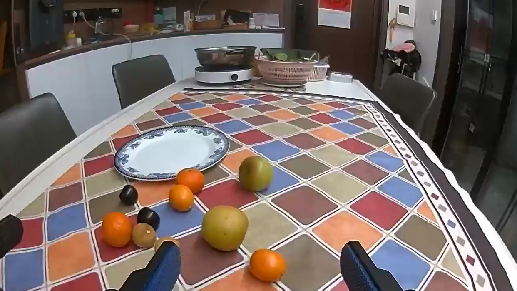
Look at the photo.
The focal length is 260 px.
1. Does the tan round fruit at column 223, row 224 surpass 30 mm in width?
Yes
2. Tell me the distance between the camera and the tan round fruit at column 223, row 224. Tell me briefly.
I'd say 245 mm.
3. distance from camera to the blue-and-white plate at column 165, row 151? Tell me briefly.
Somewhere near 463 mm.
